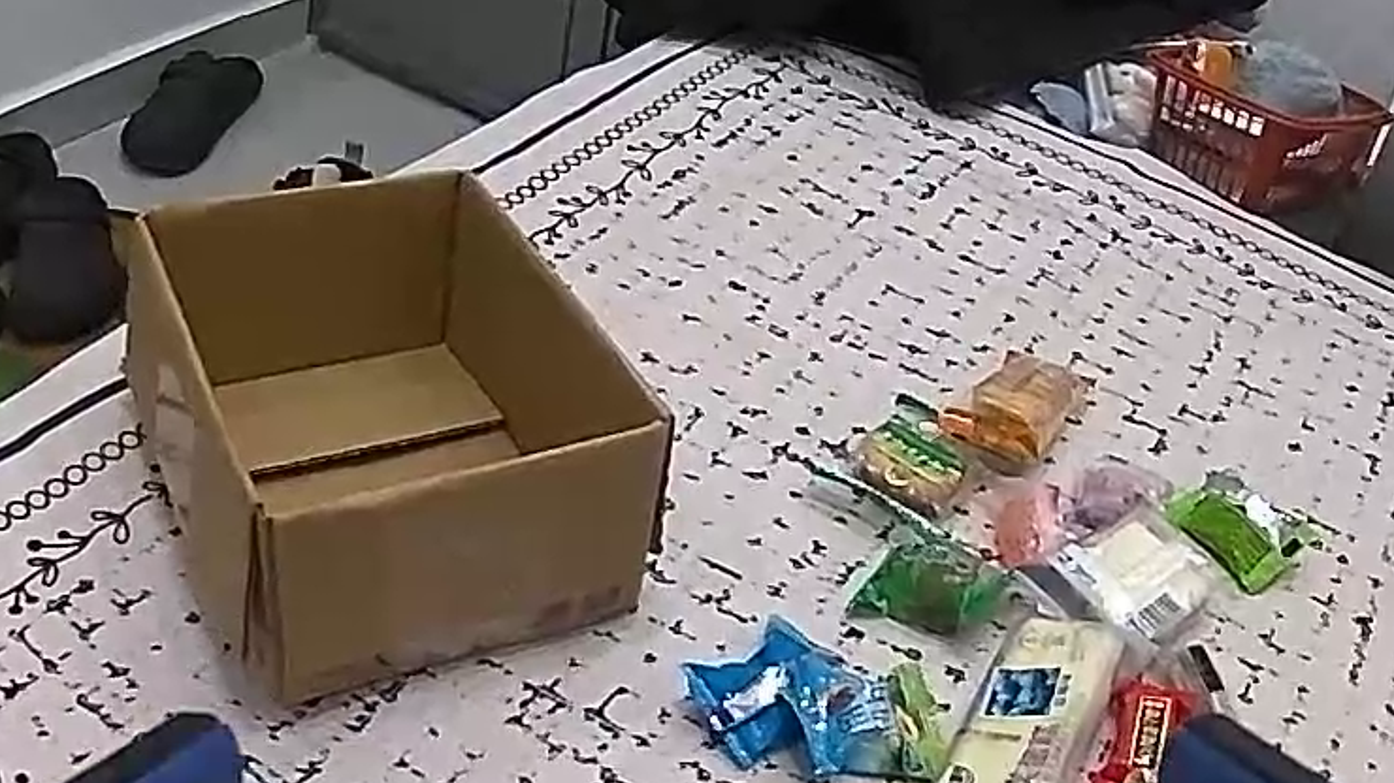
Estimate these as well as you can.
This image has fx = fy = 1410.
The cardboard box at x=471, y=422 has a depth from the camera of 610 mm.
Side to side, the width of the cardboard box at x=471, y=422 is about 178 mm.
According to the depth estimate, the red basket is 893 mm from the camera.
